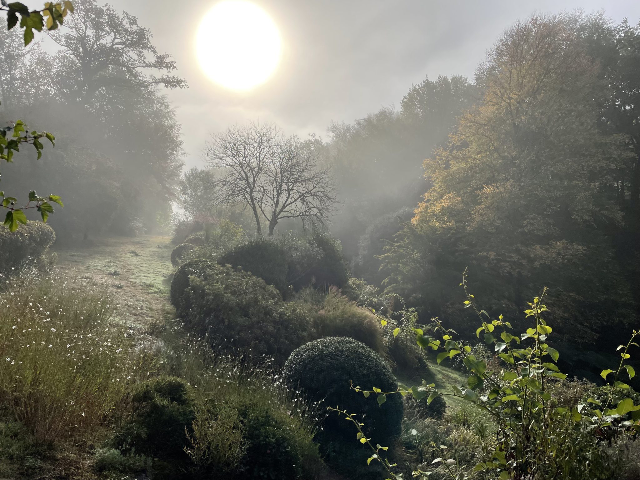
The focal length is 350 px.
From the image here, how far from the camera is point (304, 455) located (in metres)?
4.28

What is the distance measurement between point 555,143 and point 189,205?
3000cm

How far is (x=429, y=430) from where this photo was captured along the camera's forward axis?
18.6 ft

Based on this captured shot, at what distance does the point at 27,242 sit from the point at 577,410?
463 inches

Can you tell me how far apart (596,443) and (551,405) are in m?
0.34

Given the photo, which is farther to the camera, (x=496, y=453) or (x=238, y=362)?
(x=238, y=362)

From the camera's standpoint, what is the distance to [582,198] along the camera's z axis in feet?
43.2

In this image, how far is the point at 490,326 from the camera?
6.70ft

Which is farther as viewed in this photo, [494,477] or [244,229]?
[244,229]

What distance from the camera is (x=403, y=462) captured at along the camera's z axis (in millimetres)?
4953

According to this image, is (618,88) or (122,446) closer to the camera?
(122,446)

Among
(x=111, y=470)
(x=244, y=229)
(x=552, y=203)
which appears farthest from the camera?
(x=244, y=229)

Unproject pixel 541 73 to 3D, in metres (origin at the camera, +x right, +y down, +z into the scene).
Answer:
(9.50, -7.11, 14.80)

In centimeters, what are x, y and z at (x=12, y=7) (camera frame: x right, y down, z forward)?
(-91, -69, 102)

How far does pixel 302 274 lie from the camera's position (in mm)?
14492

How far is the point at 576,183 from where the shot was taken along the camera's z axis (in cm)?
1310

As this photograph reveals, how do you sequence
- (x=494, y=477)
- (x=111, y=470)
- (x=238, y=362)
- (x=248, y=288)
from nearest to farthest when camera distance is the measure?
(x=494, y=477) → (x=111, y=470) → (x=238, y=362) → (x=248, y=288)

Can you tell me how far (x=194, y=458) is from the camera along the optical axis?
3.45 meters

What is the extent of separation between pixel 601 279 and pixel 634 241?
3708 mm

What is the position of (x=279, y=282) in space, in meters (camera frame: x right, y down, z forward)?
(-1.47, 1.56, 12.57)

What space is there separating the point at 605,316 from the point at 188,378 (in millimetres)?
13487

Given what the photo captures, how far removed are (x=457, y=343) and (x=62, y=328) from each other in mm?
5539

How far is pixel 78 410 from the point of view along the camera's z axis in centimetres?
345
